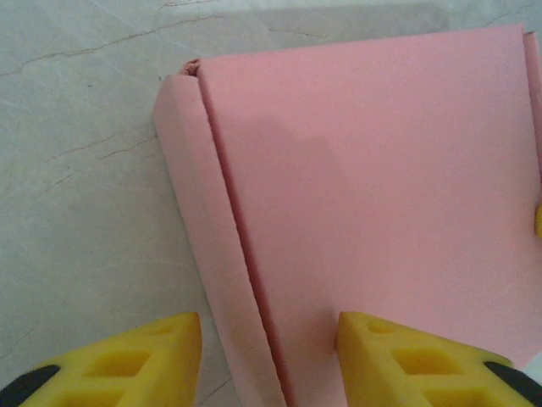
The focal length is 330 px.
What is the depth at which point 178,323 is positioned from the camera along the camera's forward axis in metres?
0.081

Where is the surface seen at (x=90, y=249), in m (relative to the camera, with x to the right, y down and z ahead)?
(-0.054, 0.014, 0.101)

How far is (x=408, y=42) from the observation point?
113 millimetres

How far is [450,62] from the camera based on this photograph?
0.398 ft

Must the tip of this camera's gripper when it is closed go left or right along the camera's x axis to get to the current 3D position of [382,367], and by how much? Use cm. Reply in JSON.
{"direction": "right", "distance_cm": 2.1}

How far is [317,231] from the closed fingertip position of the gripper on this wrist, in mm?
31

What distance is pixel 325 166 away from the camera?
9.6cm

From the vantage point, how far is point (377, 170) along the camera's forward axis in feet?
0.344

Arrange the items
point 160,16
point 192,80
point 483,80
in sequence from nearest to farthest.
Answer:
point 192,80
point 160,16
point 483,80

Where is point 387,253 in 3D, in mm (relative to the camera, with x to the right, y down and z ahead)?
(39, 16, 107)

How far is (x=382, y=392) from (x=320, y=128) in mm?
67

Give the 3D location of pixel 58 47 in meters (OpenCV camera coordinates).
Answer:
(-0.061, -0.046, 0.097)

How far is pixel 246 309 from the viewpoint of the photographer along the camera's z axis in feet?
0.281

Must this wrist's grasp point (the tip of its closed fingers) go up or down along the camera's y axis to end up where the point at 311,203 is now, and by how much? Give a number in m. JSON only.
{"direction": "up", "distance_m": 0.036}

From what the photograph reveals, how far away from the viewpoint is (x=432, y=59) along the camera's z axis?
0.117 meters

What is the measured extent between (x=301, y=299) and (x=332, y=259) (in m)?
0.015

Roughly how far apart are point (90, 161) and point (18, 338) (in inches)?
2.12

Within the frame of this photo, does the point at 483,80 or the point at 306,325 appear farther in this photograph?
the point at 483,80

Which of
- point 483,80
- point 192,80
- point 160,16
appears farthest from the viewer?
point 483,80

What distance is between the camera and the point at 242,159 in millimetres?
84

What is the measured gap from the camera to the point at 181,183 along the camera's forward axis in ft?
0.317

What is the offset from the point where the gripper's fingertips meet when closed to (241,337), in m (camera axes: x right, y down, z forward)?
(-0.007, 0.000, -0.005)

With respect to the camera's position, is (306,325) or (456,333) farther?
(456,333)

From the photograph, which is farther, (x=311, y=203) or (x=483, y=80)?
(x=483, y=80)

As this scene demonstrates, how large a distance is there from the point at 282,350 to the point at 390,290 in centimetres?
4.2

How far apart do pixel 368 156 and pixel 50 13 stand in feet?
0.340

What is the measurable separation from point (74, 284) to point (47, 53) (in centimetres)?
6.8
